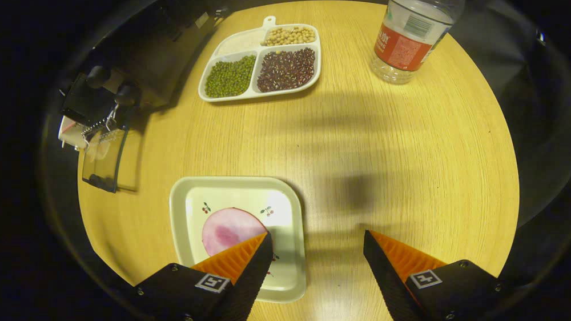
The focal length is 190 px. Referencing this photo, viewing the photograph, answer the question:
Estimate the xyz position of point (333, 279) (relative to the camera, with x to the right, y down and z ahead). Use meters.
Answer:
(0.042, 0.136, 0.141)

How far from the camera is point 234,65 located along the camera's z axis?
202 millimetres

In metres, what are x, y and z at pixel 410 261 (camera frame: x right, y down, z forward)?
(0.073, 0.072, 0.075)

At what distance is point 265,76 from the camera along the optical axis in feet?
0.609

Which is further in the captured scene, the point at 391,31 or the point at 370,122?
the point at 370,122

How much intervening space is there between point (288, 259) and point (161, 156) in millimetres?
219

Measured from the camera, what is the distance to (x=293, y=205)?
0.523 feet

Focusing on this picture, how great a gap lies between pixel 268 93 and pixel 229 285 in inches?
7.18

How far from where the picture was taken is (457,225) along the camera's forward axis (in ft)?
0.392

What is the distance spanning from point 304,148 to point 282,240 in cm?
10.2

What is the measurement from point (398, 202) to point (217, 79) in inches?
10.27

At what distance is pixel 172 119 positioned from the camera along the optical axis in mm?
223

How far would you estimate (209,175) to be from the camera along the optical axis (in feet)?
0.621

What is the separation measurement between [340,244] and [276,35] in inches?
11.88

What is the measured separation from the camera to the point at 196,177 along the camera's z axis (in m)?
0.182

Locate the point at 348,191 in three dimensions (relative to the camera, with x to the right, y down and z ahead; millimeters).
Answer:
(56, 32, 157)

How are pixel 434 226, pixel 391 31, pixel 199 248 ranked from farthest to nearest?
pixel 199 248 > pixel 434 226 > pixel 391 31

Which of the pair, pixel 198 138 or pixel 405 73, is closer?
pixel 405 73

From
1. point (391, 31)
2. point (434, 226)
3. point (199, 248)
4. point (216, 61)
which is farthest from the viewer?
point (216, 61)

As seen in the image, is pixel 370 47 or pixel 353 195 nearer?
pixel 353 195

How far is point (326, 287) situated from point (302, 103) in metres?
0.222

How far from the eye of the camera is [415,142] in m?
0.151

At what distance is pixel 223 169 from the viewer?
186 millimetres
